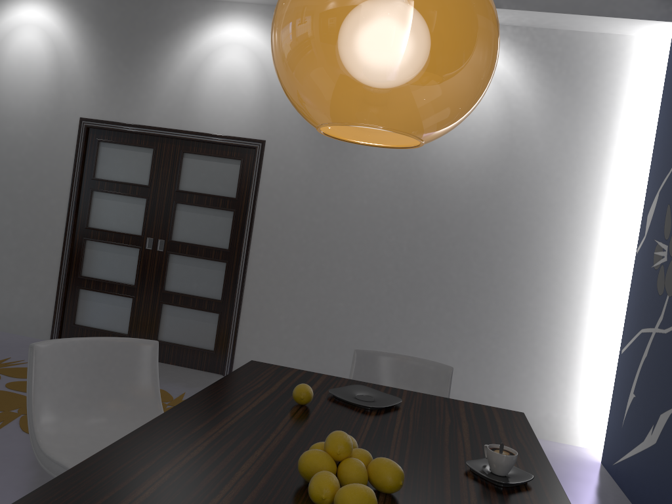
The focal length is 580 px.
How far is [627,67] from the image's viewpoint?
446cm

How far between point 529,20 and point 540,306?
221 cm

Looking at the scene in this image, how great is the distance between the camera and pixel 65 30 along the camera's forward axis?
17.3ft

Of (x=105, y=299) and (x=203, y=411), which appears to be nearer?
(x=203, y=411)

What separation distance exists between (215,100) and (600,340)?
372cm

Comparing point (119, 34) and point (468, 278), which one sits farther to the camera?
point (119, 34)

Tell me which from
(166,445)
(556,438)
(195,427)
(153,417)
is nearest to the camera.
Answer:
(166,445)

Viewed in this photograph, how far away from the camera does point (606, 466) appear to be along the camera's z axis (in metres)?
4.10

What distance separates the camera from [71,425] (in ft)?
7.14

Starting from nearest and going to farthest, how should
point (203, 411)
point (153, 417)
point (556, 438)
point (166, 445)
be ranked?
1. point (166, 445)
2. point (203, 411)
3. point (153, 417)
4. point (556, 438)

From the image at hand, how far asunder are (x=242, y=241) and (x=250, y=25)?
6.07 ft

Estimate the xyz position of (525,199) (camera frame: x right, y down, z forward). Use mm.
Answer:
(1501, -412, 4599)

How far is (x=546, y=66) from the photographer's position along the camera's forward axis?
4568mm

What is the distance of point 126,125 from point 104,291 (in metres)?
1.50

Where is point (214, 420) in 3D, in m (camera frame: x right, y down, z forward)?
(-0.35, 0.49, 1.67)

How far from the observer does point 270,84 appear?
4.96 metres

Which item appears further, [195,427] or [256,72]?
[256,72]

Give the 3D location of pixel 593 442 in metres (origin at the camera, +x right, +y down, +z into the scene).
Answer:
(2.00, 1.48, 4.52)

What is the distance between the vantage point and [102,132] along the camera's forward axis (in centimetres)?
525

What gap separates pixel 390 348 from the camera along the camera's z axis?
4.79 m

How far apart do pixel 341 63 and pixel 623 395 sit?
13.0 feet

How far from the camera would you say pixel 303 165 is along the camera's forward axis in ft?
16.1

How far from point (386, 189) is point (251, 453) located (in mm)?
3526
